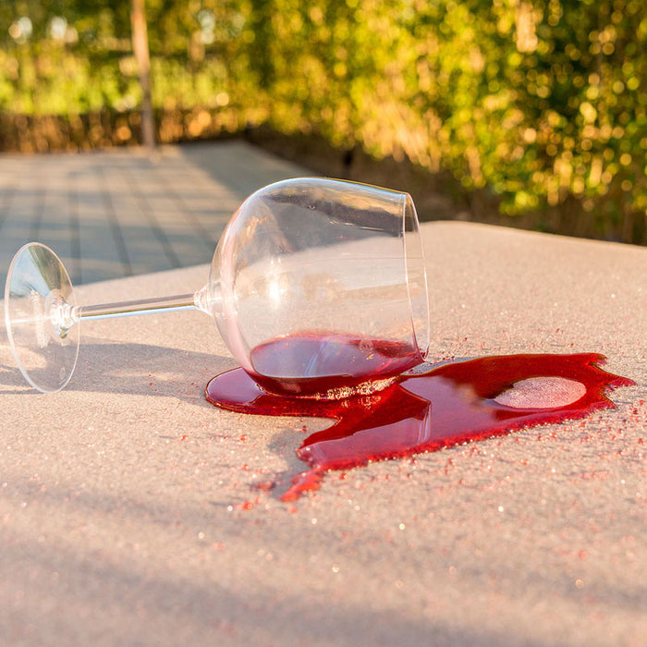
the wine glass @ x=267, y=292 camera range: 57.1 centimetres
the spilled red wine @ x=428, y=408 range from camera: 58.8 centimetres
the wine glass stem @ x=128, y=308 observed depth: 64.4 centimetres
the wine glass stem @ x=128, y=308–the wine glass @ x=267, y=292 distance: 10.5 centimetres
camera depth of the wine glass base: 62.8 centimetres
